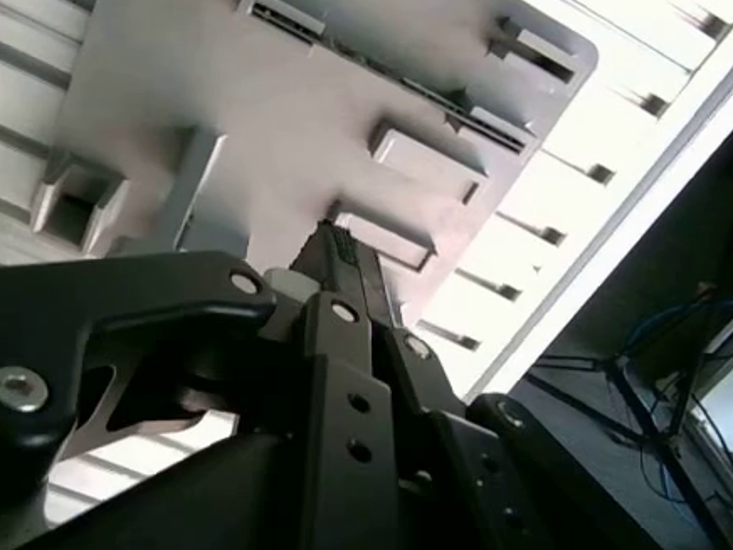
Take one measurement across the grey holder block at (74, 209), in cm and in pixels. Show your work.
Physical span ≈ 4.1 cm
Edge pixels: (62, 238), (94, 166)
Span in the image = √((94 − 62)² + (238 − 166)²) = 79 px
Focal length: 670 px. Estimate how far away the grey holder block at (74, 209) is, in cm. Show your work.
Depth = focal length × physical span / span in the image = 670 × 4.1 / 79 = 34.8 cm
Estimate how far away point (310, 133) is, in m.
0.326
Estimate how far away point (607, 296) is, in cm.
131.5
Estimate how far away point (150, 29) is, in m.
0.303
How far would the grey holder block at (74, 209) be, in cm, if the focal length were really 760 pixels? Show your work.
Depth = focal length × physical span / span in the image = 760 × 4.1 / 79 = 39.4 cm
